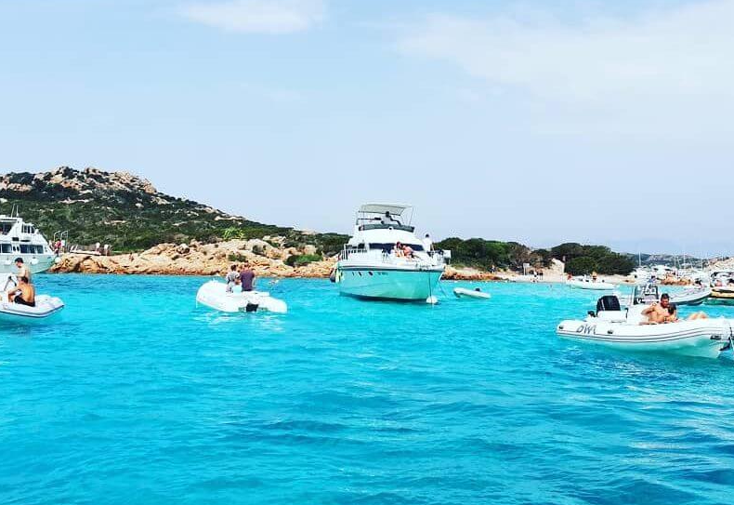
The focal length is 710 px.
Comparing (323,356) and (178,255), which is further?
(178,255)

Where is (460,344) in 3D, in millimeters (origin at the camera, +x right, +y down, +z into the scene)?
(3028, 2977, 22988)

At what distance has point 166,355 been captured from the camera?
765 inches

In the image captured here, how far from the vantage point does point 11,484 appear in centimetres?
864

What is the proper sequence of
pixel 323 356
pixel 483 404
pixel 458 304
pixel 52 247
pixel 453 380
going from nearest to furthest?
pixel 483 404
pixel 453 380
pixel 323 356
pixel 458 304
pixel 52 247

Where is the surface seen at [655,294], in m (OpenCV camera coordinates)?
(10.37, 1.50, 25.33)

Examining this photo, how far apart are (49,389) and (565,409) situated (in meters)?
10.1

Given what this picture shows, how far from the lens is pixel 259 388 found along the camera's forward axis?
14.8 meters

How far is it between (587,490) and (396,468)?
2391 millimetres

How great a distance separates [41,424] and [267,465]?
14.6ft

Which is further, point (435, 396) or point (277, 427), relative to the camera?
point (435, 396)

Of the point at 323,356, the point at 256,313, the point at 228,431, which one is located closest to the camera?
the point at 228,431

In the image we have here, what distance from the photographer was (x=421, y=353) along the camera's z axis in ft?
67.6

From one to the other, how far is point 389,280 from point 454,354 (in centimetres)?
1904

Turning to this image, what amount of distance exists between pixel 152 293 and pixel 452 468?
4130 cm

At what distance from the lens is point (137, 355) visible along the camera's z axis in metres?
19.4

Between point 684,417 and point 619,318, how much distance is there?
9.68 metres

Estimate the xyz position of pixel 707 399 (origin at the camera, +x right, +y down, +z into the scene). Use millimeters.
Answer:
(6870, 2961, 14285)

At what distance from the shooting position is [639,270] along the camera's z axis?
77.5 metres

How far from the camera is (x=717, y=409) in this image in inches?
522

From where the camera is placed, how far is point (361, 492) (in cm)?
839

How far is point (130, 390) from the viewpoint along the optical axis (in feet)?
47.3
